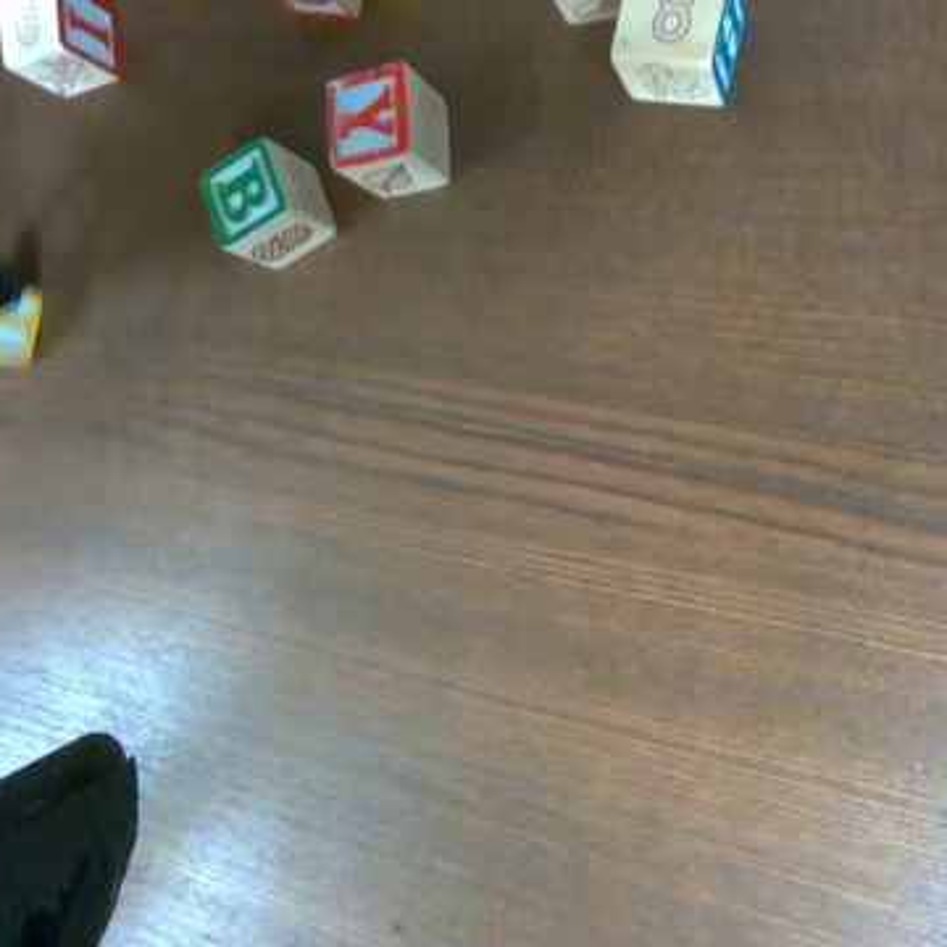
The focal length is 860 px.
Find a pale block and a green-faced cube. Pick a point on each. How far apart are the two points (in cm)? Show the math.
Pale block: pixel (385, 109), depth ≈ 28.1 cm
Green-faced cube: pixel (269, 211), depth ≈ 29.5 cm
Gap across the image ≈ 5.2 cm
Depth gap = 29.5 − 28.1 = 1.4 cm
Total distance = √(gap across the image² + depth gap²) = √(5.2² + 1.4²) = 5.4 cm
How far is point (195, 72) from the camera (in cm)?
34.6
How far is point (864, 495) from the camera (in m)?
0.258
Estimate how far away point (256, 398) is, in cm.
33.1
